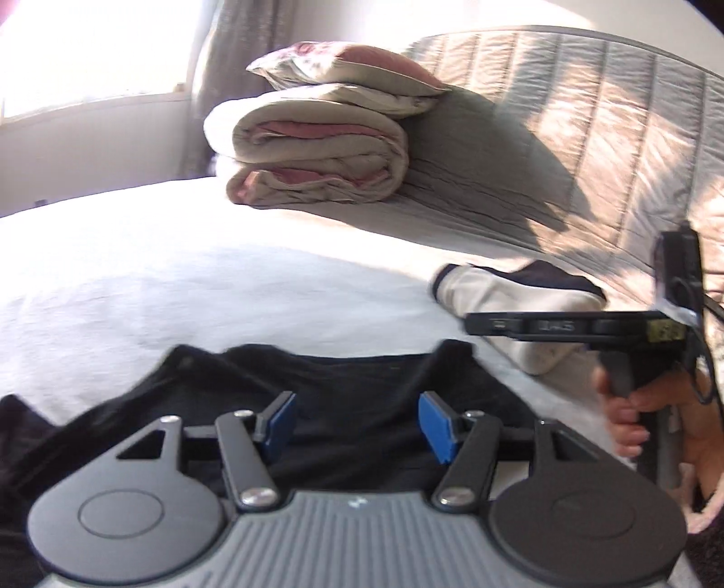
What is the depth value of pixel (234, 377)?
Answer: 8.9 in
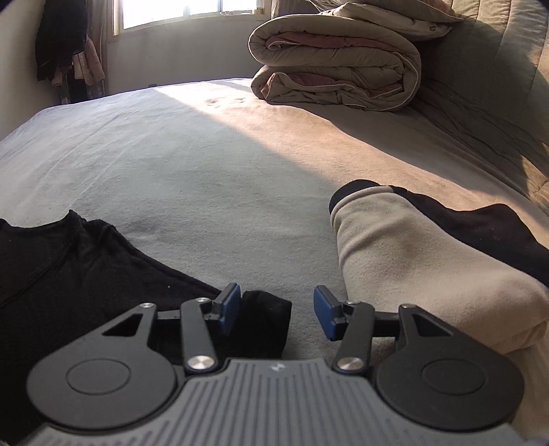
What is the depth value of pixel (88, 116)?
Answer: 24.2 in
